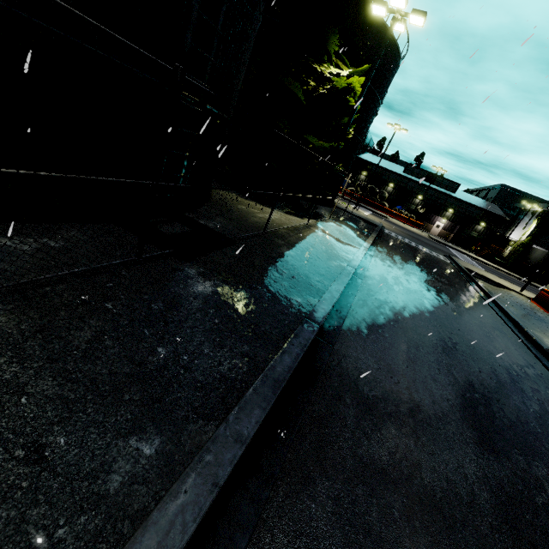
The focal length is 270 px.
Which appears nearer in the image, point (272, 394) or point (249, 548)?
point (249, 548)

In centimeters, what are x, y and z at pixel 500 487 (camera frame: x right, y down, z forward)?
(315, 297, 383)

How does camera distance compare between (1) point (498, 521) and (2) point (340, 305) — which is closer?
(1) point (498, 521)

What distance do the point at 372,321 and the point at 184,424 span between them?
5.36 m

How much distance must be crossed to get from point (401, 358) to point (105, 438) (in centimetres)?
549

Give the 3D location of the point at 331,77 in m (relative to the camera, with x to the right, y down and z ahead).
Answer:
(2.90, -10.01, 13.96)

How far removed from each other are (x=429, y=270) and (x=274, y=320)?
1501 cm

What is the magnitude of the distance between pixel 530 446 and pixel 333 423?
13.8ft

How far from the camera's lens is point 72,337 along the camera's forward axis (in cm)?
329

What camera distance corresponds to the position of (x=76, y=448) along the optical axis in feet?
8.12

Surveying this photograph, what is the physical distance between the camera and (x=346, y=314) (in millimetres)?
6672

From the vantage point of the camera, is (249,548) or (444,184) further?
(444,184)

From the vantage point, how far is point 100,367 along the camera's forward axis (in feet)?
10.4

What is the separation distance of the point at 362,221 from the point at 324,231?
42.3 feet

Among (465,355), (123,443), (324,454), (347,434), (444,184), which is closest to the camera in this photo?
(123,443)

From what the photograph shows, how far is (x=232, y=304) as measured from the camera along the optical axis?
530 cm

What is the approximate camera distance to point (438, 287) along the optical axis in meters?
13.8

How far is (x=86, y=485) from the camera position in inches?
91.7

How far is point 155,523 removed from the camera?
1.92 meters

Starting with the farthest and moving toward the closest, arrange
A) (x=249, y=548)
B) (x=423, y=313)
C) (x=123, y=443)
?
(x=423, y=313) → (x=123, y=443) → (x=249, y=548)

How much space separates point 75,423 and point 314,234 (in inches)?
452

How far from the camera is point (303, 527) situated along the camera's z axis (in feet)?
8.18

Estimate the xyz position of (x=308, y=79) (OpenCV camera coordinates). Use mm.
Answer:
(1699, -9786, 13766)
